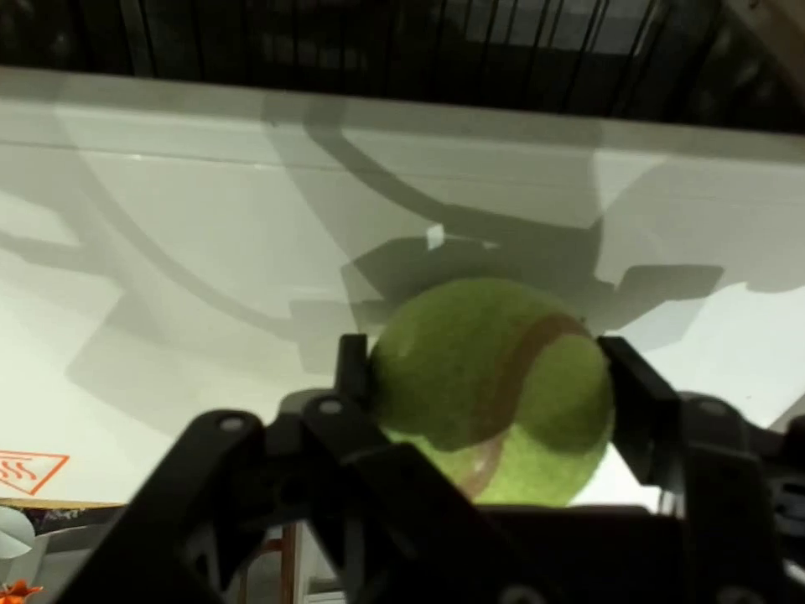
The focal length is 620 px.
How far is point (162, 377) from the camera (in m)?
0.207
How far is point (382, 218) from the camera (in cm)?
15.8
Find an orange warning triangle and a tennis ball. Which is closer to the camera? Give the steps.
Orange warning triangle: at (7, 470), depth: about 25.7 cm
Tennis ball: at (491, 394), depth: about 13.6 cm
Comparison: 13.6 < 25.7
Answer: tennis ball
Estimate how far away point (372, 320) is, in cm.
18.6
